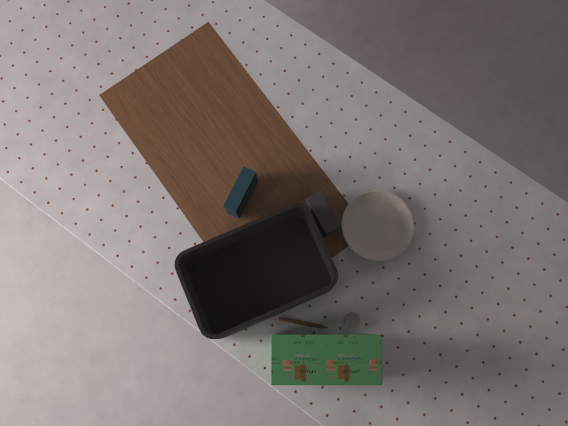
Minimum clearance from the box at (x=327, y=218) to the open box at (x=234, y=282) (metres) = 0.01
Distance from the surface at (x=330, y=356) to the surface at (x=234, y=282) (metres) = 0.24
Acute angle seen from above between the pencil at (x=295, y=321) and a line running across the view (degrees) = 10
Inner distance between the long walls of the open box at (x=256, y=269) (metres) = 0.15
